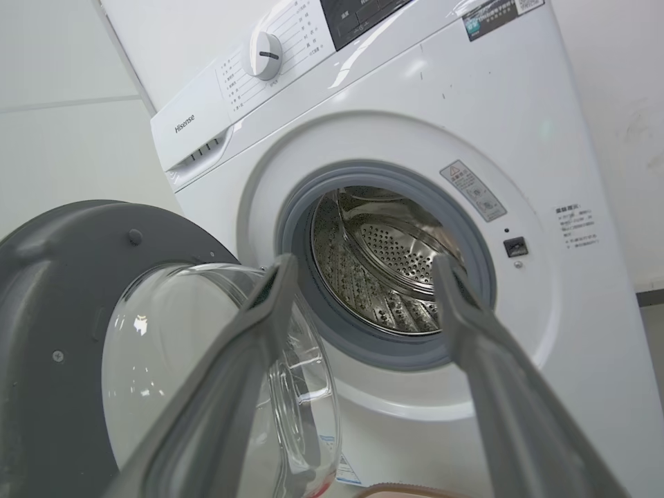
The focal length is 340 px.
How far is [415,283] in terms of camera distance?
0.851 m

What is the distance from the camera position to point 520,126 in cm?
31.1

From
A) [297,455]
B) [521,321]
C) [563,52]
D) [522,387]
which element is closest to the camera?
[522,387]

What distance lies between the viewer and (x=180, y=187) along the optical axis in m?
0.582

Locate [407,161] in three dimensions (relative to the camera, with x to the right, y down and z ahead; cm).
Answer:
(9.0, -10.5, 40.1)

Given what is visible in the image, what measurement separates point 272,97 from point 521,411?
460mm

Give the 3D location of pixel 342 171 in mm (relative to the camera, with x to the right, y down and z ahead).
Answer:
(14, -101, 445)

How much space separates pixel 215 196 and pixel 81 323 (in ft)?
1.091

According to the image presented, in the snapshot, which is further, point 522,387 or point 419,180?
point 419,180

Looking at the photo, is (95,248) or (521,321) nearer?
(95,248)

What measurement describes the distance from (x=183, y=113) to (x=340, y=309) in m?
0.418

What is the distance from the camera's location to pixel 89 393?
0.810ft

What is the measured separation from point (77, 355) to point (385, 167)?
34.7cm

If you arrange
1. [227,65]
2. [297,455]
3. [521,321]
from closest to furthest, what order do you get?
[297,455] → [521,321] → [227,65]

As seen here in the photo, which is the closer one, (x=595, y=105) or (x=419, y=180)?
(x=419, y=180)

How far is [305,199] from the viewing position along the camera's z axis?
494 mm

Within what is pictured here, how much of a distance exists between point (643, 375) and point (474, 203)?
0.882 ft

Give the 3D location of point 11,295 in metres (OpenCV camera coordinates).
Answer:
(-0.215, 0.031, 0.238)

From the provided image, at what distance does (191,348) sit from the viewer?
1.083ft

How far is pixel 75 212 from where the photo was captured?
30.6cm

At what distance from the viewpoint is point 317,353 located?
434 millimetres

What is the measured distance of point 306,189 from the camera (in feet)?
1.606
